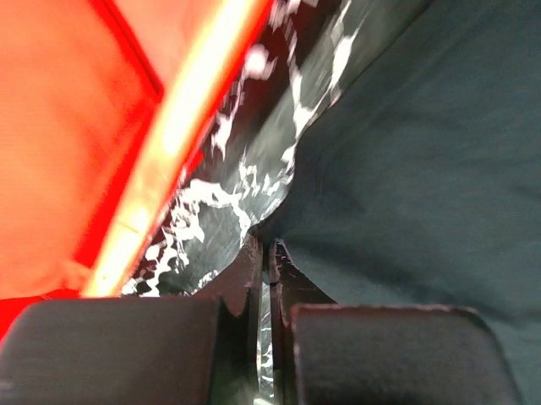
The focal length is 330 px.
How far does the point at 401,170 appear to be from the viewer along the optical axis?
6.49 inches

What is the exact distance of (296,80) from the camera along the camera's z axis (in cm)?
15.5

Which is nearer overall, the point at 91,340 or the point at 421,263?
the point at 91,340

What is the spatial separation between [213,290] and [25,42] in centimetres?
15.1

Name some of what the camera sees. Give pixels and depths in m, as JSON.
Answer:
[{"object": "red plastic tub", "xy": [190, 118], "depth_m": 0.089}]

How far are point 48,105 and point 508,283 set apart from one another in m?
0.261

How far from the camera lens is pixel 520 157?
5.96 inches

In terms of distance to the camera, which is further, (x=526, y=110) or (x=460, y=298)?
(x=460, y=298)

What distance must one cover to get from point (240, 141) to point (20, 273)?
16.8 centimetres

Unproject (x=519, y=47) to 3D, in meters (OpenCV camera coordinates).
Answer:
(0.099, -0.063, 0.131)

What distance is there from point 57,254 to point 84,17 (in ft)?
0.446

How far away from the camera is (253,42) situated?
15.0 cm

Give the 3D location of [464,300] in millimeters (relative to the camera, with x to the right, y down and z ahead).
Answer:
(115, 57, 195)

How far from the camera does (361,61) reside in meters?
0.146

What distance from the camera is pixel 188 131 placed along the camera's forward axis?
0.298 feet

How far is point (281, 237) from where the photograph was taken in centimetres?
19.6

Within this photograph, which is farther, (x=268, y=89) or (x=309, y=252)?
(x=309, y=252)

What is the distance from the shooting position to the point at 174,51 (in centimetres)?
15.4
